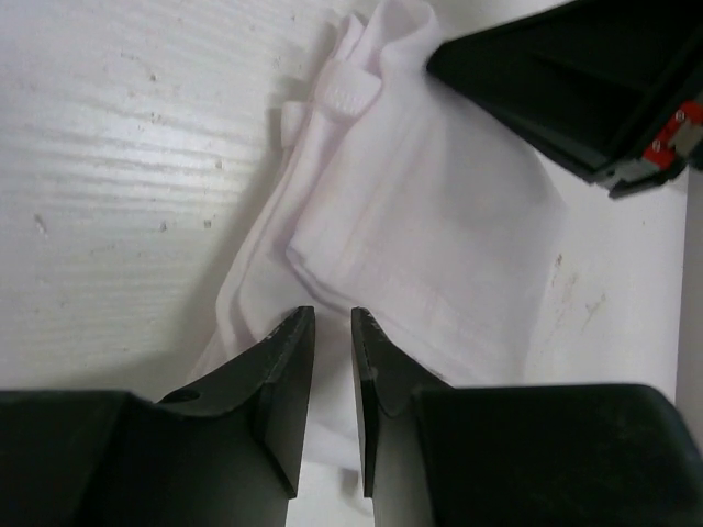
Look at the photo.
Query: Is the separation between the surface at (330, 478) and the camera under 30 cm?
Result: Yes.
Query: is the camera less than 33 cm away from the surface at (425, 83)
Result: Yes.
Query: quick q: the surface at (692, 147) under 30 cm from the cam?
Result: Yes.
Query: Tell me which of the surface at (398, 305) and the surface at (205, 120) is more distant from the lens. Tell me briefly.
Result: Farther: the surface at (398, 305)
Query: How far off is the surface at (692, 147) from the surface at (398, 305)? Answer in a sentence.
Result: I'd say 10.9 cm.
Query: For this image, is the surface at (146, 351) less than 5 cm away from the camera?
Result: No.
